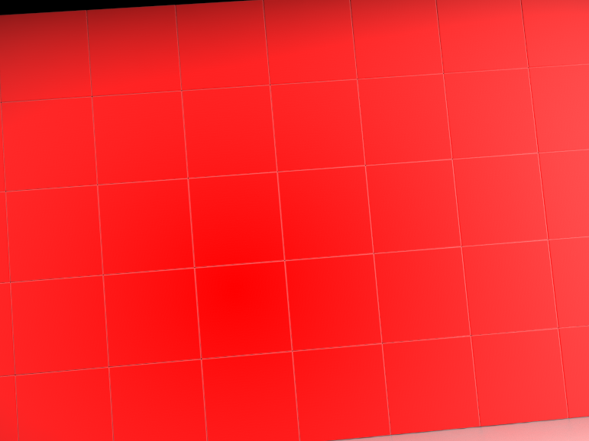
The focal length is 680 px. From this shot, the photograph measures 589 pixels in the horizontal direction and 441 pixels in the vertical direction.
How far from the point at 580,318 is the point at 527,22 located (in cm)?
173

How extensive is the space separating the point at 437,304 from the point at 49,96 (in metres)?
2.45

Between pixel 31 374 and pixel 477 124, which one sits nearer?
pixel 31 374

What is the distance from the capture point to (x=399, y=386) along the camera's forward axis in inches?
147

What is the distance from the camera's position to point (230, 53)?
12.6ft

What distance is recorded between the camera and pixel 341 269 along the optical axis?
3.77m

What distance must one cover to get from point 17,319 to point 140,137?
1.19 meters

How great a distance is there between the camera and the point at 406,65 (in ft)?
12.9

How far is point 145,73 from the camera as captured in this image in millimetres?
3793

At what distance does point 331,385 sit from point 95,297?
1372mm

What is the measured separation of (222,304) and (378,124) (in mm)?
1343

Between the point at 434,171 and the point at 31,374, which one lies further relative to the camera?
the point at 434,171

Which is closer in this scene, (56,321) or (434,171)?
(56,321)

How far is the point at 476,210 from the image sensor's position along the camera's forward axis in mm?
3878

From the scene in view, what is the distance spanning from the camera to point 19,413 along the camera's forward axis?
3.54 metres

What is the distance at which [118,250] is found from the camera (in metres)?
3.68

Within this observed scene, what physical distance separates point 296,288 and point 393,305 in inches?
21.7

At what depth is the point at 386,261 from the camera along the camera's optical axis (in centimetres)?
380

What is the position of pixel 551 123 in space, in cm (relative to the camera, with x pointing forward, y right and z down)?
(397, 148, -55)

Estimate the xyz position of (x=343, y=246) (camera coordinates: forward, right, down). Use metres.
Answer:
(3.79, 0.27, 0.14)

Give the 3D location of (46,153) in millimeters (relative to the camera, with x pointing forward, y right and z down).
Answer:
(3697, -1367, -370)
